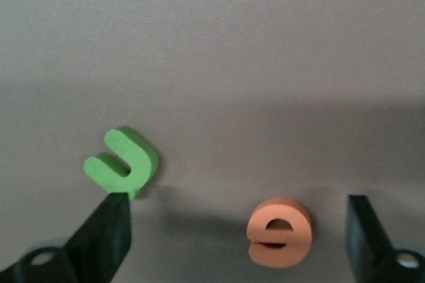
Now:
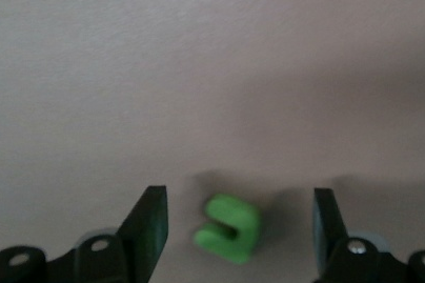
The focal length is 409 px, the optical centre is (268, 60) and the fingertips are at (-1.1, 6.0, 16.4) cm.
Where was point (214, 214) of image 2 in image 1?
[112, 146]
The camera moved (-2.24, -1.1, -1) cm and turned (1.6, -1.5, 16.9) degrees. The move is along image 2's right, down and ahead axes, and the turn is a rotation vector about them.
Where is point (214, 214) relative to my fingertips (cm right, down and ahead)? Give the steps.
Same point in image 1: (112, 146)
Lens distortion: small
Corrected for the turn = (112, 146) rotated by (-1.6, 1.5, -16.9) degrees = (156, 197)
Parallax in x = 156 - 214 = -58 px
Pixels from centre = 156 - 268 = -112 px
Depth = (focal length × move right - pixels from centre × move ahead) / parallax = (409 × (-2.24) - (-112) × (-1)) / (-58) = (-916.16 - 112) / (-58) = -1028.16 / (-58) = 17.7 cm
Right of the camera = (x - centre x) × depth / focal length = (214 - 268) × 17.7 / 409 = -2.3 cm
Down from the camera = (y - centre y) × depth / focal length = (214 - 60) × 17.7 / 409 = 6.7 cm
From the fingertips = (right, down, depth) - fingertips = (-2.3, 6.7, 17.7) - (-1.1, 6.0, 16.4) = (-1.2, 0.7, 1.3) cm
Is that point where the fingertips would close? maybe
